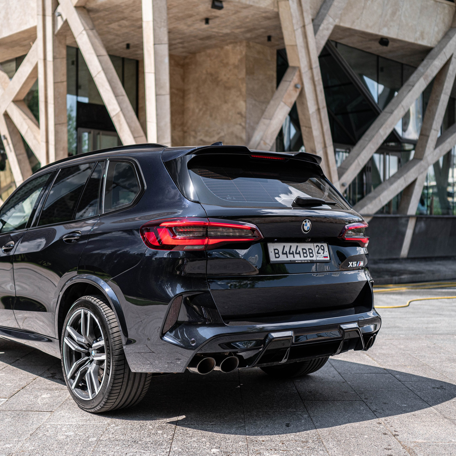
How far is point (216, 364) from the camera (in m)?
3.65
